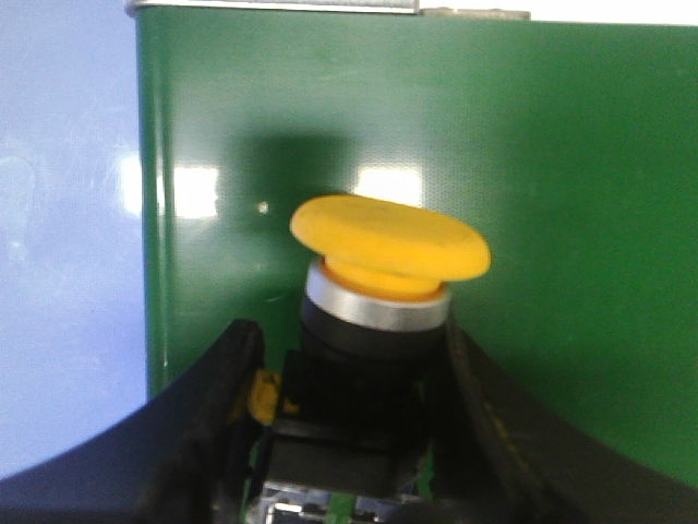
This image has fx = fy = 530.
What's the depth of the surface at column 129, row 287 in this frame? Round it.
It's 21 centimeters away.
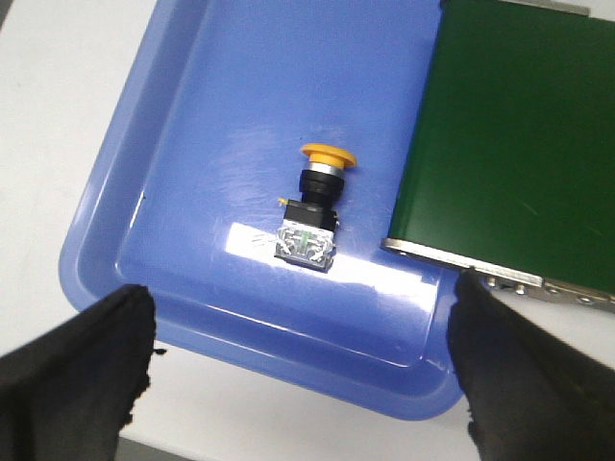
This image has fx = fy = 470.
What's the depth of the surface at column 43, row 208 in this frame? Round it.
It's 34 centimeters away.
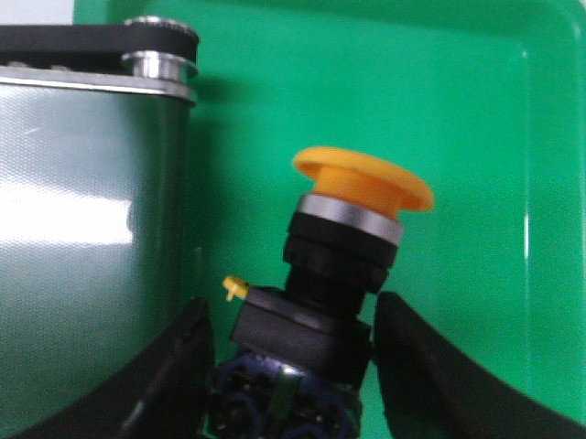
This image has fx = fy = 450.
What's the depth of the surface at column 491, row 364 in this frame? Round it.
It's 26 centimeters away.
